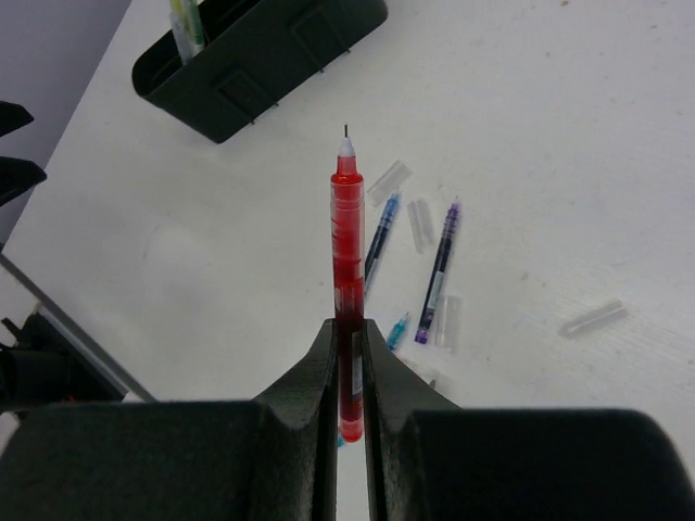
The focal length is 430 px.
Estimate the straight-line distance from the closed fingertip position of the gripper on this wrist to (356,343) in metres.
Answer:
0.013

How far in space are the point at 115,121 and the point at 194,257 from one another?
0.832 feet

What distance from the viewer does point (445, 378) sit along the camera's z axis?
327mm

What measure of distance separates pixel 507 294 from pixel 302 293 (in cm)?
17.8

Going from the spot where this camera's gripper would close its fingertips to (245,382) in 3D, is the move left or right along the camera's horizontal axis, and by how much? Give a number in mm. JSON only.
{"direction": "left", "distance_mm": 101}

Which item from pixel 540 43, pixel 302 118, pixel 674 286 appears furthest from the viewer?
pixel 302 118

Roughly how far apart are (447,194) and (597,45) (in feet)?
0.538

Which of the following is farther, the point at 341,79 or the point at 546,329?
the point at 341,79

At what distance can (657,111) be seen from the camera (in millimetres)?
307

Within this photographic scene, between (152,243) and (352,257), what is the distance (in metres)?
0.425

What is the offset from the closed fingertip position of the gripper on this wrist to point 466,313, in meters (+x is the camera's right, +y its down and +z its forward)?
(0.087, 0.018, 0.182)

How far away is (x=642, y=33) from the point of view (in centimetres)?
32.2

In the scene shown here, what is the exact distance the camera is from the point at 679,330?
276mm

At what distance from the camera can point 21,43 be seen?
0.558 m

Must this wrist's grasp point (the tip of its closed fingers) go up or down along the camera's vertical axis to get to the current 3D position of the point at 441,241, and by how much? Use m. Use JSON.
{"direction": "up", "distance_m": 0.039}

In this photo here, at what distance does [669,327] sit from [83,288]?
588 millimetres

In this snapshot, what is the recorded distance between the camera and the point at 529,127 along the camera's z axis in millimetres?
342

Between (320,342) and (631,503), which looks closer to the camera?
(631,503)

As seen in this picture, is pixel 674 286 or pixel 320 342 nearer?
pixel 320 342

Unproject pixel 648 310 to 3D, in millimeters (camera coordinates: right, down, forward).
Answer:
(197, 30, 284)

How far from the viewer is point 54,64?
0.593m

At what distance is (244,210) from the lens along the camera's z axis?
439 mm

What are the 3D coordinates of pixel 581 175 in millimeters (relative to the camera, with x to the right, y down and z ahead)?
(170, -69, 319)

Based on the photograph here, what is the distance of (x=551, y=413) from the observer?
34mm

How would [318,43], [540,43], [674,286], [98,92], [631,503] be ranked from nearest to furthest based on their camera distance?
[631,503] → [674,286] → [540,43] → [318,43] → [98,92]

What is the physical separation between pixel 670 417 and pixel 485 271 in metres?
0.150

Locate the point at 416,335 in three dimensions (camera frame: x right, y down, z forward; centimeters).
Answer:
(4.8, 5.4, 33.8)
